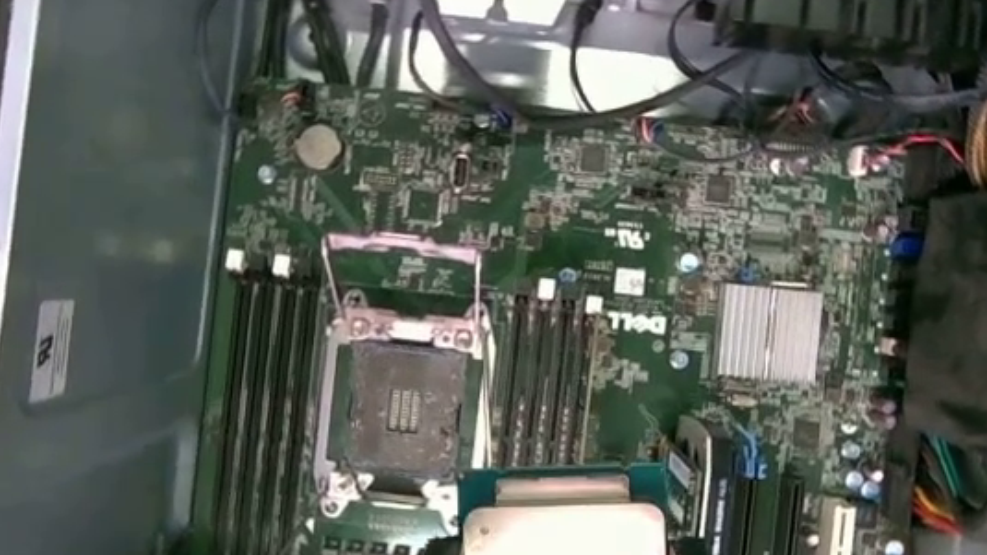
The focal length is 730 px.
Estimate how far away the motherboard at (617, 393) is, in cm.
32.8
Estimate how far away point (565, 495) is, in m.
0.156
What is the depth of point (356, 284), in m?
0.332
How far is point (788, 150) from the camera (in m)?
0.330
